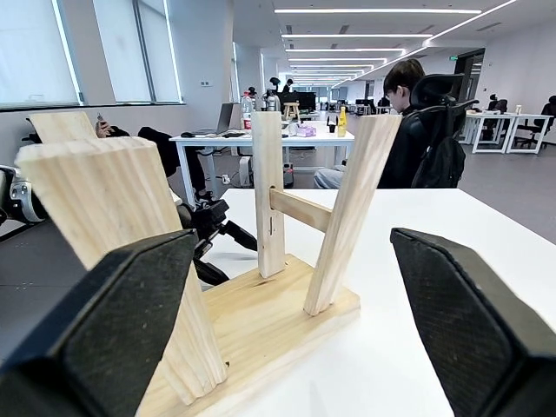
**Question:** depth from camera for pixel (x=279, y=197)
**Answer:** about 28.9 centimetres

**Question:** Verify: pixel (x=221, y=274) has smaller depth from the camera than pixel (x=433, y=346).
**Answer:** no

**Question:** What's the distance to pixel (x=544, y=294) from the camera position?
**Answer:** about 34.9 centimetres

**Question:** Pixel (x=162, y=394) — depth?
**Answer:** about 21.3 centimetres

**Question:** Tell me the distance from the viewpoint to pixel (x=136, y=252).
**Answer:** about 6.7 centimetres

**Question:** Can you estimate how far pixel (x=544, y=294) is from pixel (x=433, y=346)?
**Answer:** about 41.4 centimetres

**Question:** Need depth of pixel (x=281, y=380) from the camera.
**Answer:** about 24.4 centimetres

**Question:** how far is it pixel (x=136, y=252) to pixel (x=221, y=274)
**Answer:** about 32.8 centimetres

